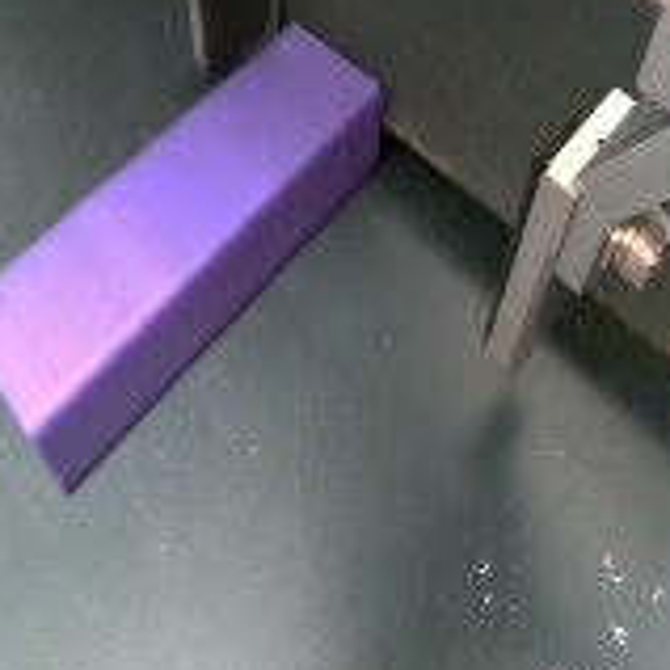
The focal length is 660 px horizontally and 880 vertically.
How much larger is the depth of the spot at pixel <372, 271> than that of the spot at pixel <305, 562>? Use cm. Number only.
3.2
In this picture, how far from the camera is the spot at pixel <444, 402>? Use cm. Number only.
14.7
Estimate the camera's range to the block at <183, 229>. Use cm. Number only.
14.2
